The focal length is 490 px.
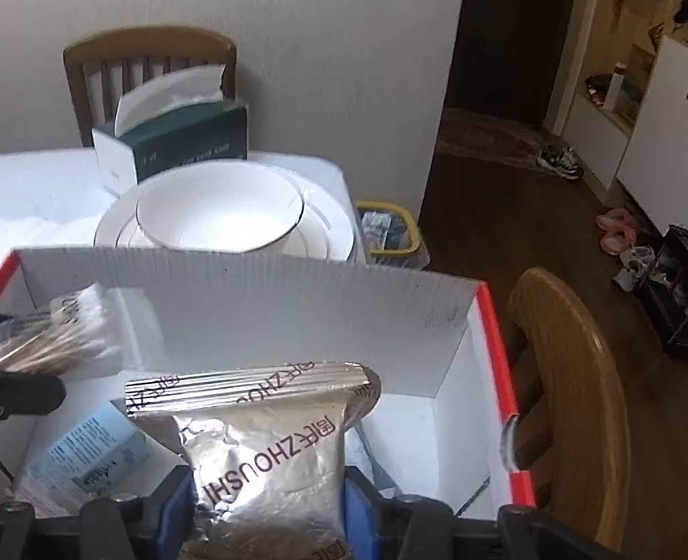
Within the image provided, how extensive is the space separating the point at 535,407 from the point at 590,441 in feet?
0.39

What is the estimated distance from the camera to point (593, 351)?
0.35 m

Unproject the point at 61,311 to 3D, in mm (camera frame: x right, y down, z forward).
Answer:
(-114, 10, 178)

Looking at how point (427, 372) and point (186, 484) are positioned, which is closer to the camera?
point (186, 484)

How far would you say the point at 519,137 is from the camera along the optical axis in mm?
2709

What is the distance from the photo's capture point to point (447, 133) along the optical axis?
254.4 cm

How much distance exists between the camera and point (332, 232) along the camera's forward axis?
0.39m

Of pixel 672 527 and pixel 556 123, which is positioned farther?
pixel 556 123

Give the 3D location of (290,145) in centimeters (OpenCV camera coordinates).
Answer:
(-13.2, -35.3, 126.2)

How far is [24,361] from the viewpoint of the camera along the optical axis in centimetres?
15.9

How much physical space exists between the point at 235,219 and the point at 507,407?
0.774 feet

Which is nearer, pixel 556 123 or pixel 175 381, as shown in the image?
pixel 175 381

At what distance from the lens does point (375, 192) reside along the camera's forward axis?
137.3 cm

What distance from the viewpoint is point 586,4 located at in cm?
222.3

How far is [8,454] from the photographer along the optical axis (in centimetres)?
23.3

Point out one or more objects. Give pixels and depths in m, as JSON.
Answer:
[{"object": "box", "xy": [280, 318], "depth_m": 0.287}, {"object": "foil packet", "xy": [265, 458], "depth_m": 0.126}]

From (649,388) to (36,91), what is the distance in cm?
203.7

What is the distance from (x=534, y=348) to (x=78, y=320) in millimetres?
388
